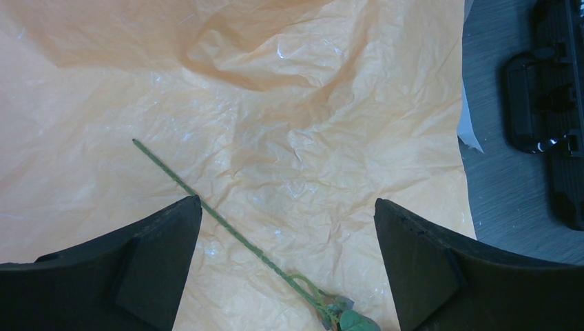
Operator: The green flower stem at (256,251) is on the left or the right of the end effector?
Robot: The answer is left.
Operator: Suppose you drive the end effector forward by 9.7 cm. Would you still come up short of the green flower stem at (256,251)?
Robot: No.
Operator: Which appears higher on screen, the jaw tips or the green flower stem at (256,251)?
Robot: In the picture, the jaw tips appear higher than the green flower stem at (256,251).
